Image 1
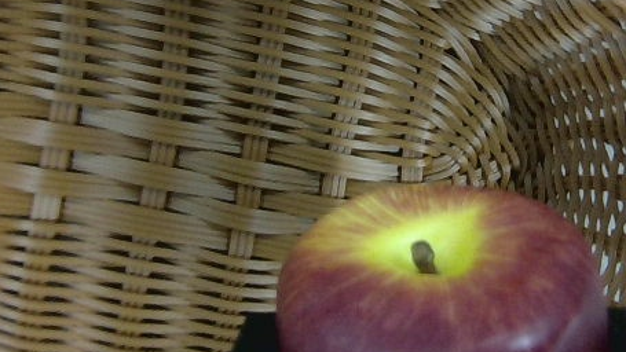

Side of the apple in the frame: right.
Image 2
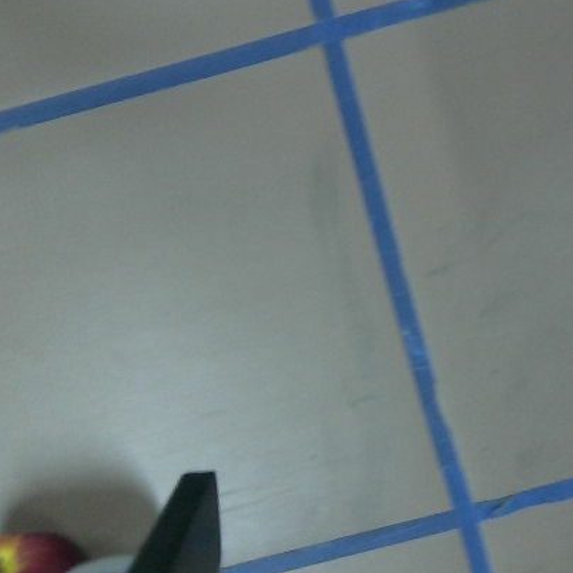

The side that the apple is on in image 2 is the left.
